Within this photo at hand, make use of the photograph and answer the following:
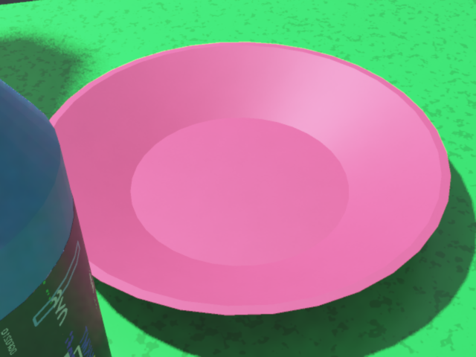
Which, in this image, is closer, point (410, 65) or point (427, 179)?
point (427, 179)

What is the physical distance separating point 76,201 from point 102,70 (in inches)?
4.24

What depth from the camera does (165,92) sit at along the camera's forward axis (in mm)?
263

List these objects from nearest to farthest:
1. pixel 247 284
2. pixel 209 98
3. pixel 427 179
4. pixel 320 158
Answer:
1. pixel 247 284
2. pixel 427 179
3. pixel 320 158
4. pixel 209 98

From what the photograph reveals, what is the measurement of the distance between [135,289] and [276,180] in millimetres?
80

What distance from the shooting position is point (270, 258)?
0.207 metres

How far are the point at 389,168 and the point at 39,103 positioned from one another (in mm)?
156

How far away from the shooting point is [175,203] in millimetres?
226

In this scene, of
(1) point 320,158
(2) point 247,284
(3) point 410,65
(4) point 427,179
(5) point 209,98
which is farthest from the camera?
(3) point 410,65

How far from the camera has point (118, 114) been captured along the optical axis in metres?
0.251

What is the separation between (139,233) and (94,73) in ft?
0.377

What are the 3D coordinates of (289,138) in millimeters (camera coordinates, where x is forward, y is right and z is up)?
(254, 21, 16)

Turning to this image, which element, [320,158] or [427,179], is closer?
[427,179]

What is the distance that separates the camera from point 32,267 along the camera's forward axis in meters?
0.101

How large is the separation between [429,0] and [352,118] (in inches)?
5.61

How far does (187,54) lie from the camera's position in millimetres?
271

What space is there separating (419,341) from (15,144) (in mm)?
138

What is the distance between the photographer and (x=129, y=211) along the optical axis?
0.727ft

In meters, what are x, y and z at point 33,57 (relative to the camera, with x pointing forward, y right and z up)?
(0.309, -0.101, 0.059)

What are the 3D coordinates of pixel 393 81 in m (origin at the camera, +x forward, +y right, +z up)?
(0.293, 0.073, 0.045)

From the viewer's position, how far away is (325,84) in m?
0.263

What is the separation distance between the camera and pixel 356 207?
0.222 m
